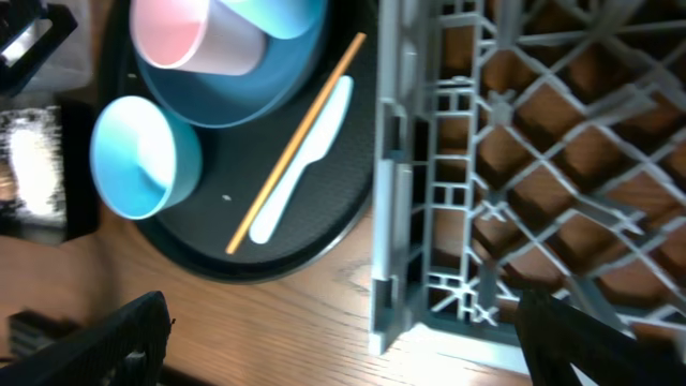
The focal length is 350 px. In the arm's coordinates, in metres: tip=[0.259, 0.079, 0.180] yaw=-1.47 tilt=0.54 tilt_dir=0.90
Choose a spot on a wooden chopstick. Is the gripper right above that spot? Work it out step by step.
Wooden chopstick: pixel (341, 68)
Where the gripper would land: (439, 223)
Error right in the image: about -0.081 m
Error up in the image: about 0.125 m
Image right, in the arm's axes = (cos(yaw), sin(yaw)) = (cos(-1.47), sin(-1.47)) = (0.101, -0.995)
Image up, in the arm's axes = (-sin(yaw), cos(yaw)) = (0.995, 0.101)
Move = error right * image right + error up * image up = -0.081 * (0.101, -0.995) + 0.125 * (0.995, 0.101) = (0.116, 0.093) m
Goal = tip + move = (0.259, 0.079) + (0.116, 0.093) = (0.375, 0.172) m
Length of the move = sqrt(0.116^2 + 0.093^2) = 0.149 m
Lined up (within 0.02 m)? 0.149 >= 0.02, so no
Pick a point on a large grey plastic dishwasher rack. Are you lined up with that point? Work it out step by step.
Large grey plastic dishwasher rack: pixel (422, 100)
Where the gripper would land: (439, 223)
Error right in the image: about -0.005 m
Error up in the image: about 0.085 m
Image right, in the arm's axes = (cos(yaw), sin(yaw)) = (cos(-1.47), sin(-1.47)) = (0.101, -0.995)
Image up, in the arm's axes = (-sin(yaw), cos(yaw)) = (0.995, 0.101)
Move = error right * image right + error up * image up = -0.005 * (0.101, -0.995) + 0.085 * (0.995, 0.101) = (0.084, 0.014) m
Goal = tip + move = (0.259, 0.079) + (0.084, 0.014) = (0.343, 0.093) m
Length of the move = sqrt(0.084^2 + 0.014^2) = 0.085 m
Lined up (within 0.02 m)? 0.085 >= 0.02, so no
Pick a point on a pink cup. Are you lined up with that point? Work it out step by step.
Pink cup: pixel (222, 35)
Where the gripper would land: (439, 223)
Error right in the image: about -0.148 m
Error up in the image: about 0.140 m
Image right, in the arm's axes = (cos(yaw), sin(yaw)) = (cos(-1.47), sin(-1.47)) = (0.101, -0.995)
Image up, in the arm's axes = (-sin(yaw), cos(yaw)) = (0.995, 0.101)
Move = error right * image right + error up * image up = -0.148 * (0.101, -0.995) + 0.140 * (0.995, 0.101) = (0.124, 0.161) m
Goal = tip + move = (0.259, 0.079) + (0.124, 0.161) = (0.383, 0.240) m
Length of the move = sqrt(0.124^2 + 0.161^2) = 0.203 m
Lined up (within 0.02 m)? 0.203 >= 0.02, so no
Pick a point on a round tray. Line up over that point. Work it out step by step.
Round tray: pixel (191, 229)
Where the gripper would land: (439, 223)
Error right in the image: about -0.260 m
Error up in the image: about -0.024 m
Image right, in the arm's axes = (cos(yaw), sin(yaw)) = (cos(-1.47), sin(-1.47)) = (0.101, -0.995)
Image up, in the arm's axes = (-sin(yaw), cos(yaw)) = (0.995, 0.101)
Move = error right * image right + error up * image up = -0.260 * (0.101, -0.995) + (-0.024) * (0.995, 0.101) = (-0.050, 0.256) m
Goal = tip + move = (0.259, 0.079) + (-0.050, 0.256) = (0.209, 0.335) m
Length of the move = sqrt((-0.050)^2 + 0.256^2) = 0.261 m
Already lined up (within 0.02 m)? 0.261 >= 0.02, so no
